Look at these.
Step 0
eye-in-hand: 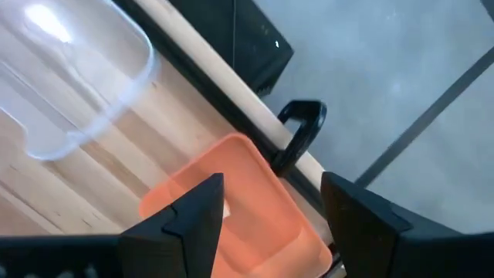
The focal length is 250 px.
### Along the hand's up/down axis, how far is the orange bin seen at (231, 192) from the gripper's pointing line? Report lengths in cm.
11.9 down

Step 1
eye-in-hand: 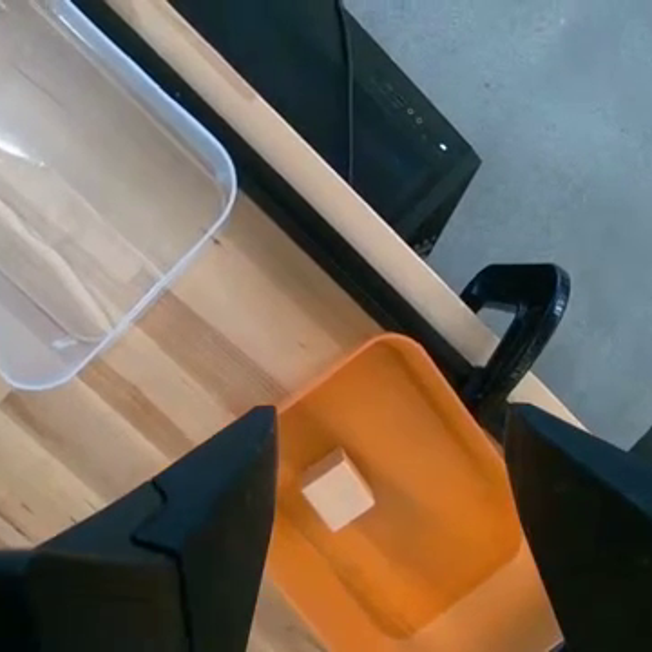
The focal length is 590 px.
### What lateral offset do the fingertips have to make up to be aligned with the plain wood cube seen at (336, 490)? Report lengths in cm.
1.4 left

